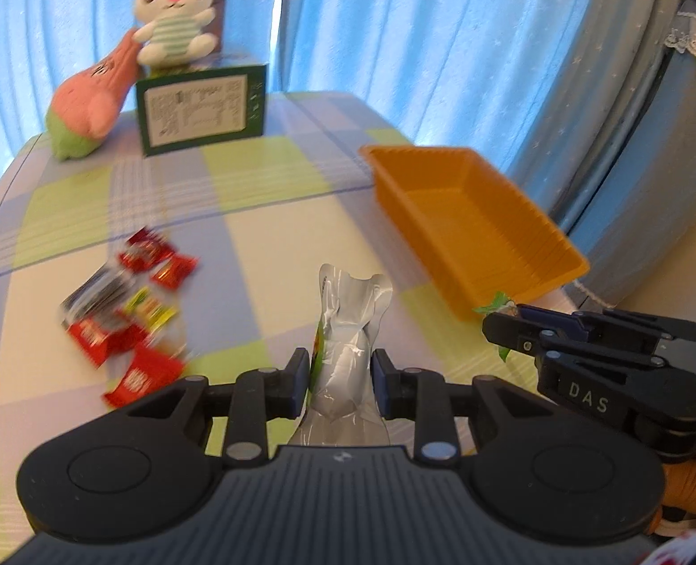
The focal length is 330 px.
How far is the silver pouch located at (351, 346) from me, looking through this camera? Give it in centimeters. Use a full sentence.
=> The silver pouch located at (351, 346) is at a depth of 15.1 centimeters.
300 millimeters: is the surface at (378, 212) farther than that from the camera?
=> yes
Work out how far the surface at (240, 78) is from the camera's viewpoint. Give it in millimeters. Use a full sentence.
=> From the lens, the surface at (240, 78) is about 407 millimeters away.
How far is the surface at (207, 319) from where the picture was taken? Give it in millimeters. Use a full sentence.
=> The surface at (207, 319) is at a depth of 283 millimeters.
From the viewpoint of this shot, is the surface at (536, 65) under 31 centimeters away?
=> no
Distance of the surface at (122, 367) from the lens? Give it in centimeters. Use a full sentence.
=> In camera coordinates, the surface at (122, 367) has a depth of 23.3 centimeters.
